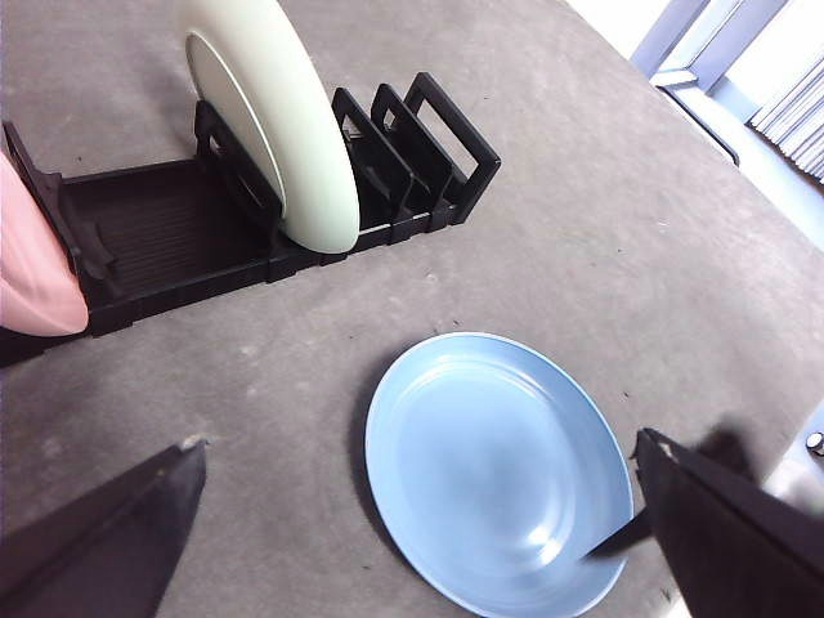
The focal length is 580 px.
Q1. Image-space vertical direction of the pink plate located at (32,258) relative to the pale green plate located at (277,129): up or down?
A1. Down

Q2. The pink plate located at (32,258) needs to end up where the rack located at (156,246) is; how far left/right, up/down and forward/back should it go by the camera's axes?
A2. Right 43 millimeters, up 14 millimeters, forward 65 millimeters

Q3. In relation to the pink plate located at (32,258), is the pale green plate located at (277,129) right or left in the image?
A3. Right

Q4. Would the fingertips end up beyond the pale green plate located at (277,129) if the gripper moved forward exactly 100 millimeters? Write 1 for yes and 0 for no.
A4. 0

